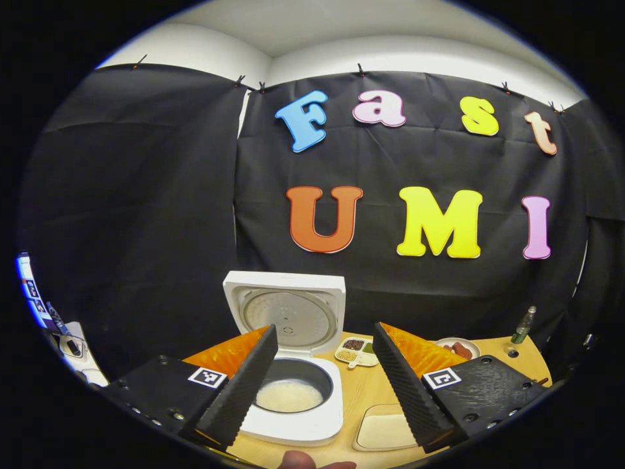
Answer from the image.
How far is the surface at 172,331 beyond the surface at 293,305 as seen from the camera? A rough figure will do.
0.26 metres

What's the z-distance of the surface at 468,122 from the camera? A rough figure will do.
0.53 metres

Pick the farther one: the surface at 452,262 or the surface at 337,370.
the surface at 452,262

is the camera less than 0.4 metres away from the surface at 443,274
no

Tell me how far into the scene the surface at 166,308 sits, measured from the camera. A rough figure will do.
0.62 metres

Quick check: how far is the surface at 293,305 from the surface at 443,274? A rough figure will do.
0.59 metres

